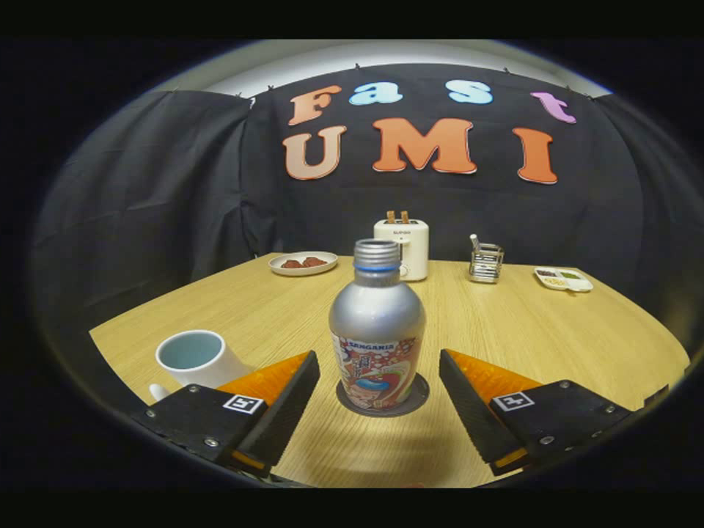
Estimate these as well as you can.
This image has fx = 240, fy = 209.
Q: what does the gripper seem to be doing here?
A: picking up or placing a bottle
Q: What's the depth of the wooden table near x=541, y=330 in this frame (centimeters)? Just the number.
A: 29.4
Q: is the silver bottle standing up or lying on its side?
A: it's standing upright.
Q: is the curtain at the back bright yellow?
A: no, the curtain is black.
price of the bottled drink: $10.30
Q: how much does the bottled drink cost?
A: the bottled drink costs $10.30.
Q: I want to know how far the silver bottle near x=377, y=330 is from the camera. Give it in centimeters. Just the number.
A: 14.8
